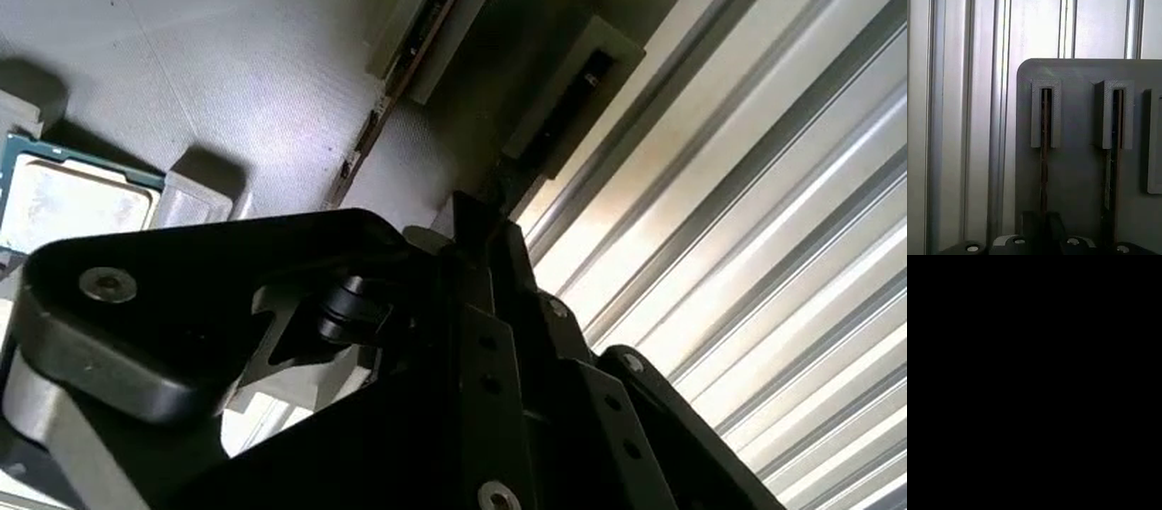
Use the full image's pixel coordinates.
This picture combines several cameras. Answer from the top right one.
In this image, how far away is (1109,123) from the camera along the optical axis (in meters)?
0.146

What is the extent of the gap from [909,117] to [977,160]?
4.9cm

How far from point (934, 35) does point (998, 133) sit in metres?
0.070

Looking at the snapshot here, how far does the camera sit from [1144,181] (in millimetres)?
168

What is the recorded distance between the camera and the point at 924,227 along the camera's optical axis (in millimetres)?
174

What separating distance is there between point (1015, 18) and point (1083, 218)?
0.407ft

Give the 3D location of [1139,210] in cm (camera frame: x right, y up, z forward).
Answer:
(6.1, -4.8, 16.9)

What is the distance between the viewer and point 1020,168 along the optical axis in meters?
0.168

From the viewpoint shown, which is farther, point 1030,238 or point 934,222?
point 934,222

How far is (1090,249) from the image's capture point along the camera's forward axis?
10.8 cm

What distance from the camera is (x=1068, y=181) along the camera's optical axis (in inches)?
6.59

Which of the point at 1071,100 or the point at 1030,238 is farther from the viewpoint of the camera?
the point at 1071,100

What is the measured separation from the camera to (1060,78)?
6.48 inches

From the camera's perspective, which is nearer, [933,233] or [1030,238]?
[1030,238]

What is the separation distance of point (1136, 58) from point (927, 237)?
16.7 centimetres

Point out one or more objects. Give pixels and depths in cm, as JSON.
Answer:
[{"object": "grey holder", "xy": [1077, 180], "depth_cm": 16.7}]

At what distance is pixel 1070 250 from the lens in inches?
4.21

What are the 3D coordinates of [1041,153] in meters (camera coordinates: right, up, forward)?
(0.004, -0.014, 0.158)
